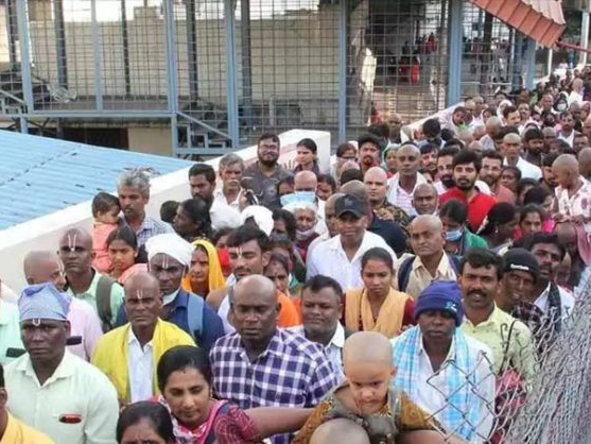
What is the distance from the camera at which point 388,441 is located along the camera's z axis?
2.29m

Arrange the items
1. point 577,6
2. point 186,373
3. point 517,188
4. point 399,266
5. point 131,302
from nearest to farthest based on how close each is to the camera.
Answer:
point 186,373 < point 131,302 < point 399,266 < point 517,188 < point 577,6

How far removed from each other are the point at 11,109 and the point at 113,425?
12.4 metres

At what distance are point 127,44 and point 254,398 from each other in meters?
11.6

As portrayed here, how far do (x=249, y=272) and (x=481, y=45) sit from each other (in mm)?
10930

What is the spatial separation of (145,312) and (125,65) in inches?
437

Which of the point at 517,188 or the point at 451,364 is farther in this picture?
the point at 517,188

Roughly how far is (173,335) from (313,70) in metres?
10.5

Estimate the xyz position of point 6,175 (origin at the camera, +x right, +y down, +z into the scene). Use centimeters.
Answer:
(-315, -50, 875)

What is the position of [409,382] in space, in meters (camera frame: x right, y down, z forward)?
(0.45, 0.64, 3.21)

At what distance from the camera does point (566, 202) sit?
649cm

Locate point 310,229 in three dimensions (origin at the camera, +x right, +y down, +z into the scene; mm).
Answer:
(104, 56, 5663)

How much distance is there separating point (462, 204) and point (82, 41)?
1038 cm

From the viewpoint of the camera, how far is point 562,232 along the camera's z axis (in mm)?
5232

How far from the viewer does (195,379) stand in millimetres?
2792

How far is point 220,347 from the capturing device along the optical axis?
336 centimetres

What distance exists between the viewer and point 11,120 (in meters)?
14.9

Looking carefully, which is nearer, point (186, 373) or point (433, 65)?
point (186, 373)

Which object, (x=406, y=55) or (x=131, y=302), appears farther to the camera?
(x=406, y=55)

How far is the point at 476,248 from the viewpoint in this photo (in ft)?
13.0

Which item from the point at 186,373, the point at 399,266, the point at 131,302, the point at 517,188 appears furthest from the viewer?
the point at 517,188

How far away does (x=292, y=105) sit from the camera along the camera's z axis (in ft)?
45.4

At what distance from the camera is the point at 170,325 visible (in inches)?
143
